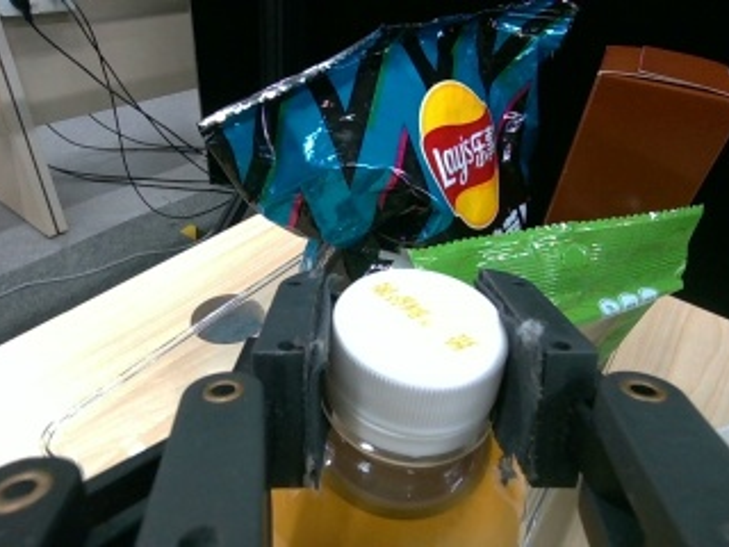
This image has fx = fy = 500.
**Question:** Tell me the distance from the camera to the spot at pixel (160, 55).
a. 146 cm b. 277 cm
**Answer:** a

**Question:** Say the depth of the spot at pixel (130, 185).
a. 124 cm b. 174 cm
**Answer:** b

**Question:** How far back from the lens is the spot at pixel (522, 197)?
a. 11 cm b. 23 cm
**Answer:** b

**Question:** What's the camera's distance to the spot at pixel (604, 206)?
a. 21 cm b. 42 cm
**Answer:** a

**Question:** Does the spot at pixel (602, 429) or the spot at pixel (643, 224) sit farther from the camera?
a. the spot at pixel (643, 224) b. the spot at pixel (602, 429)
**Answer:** a

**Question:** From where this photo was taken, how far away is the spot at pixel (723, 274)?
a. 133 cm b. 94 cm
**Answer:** b

